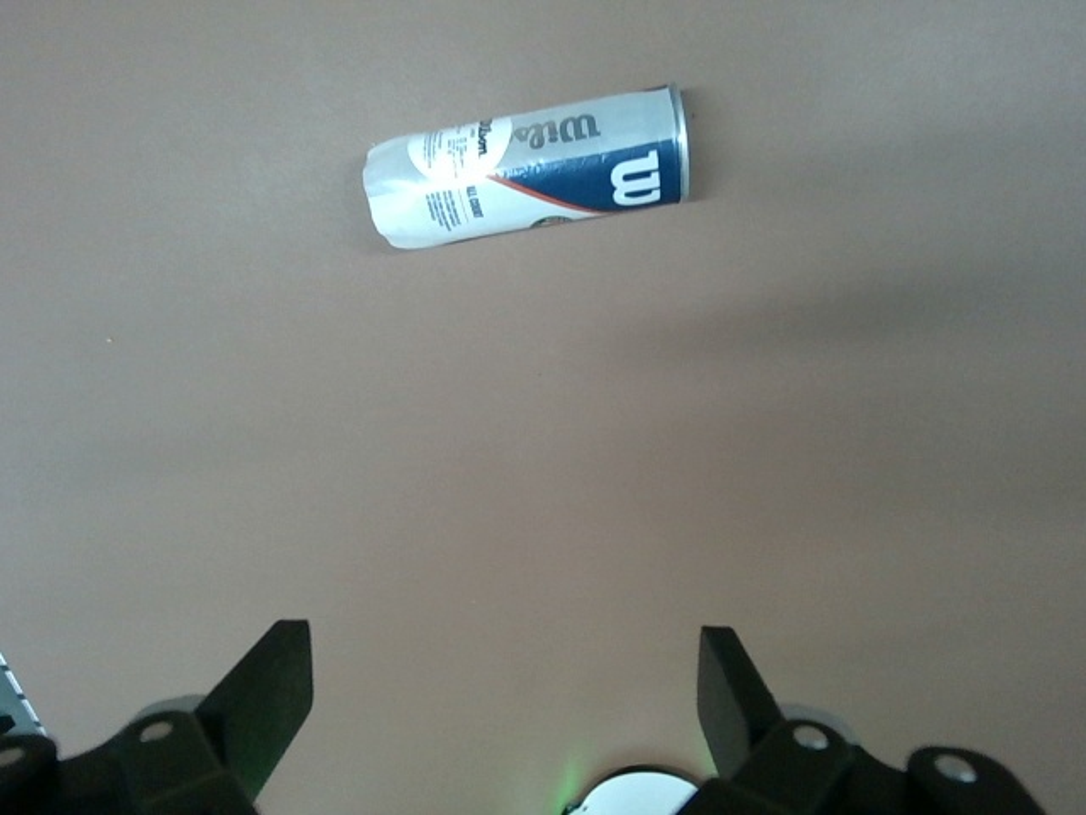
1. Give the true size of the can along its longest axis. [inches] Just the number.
8.2
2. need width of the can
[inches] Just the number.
2.8
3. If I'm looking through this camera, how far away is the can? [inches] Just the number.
16.1
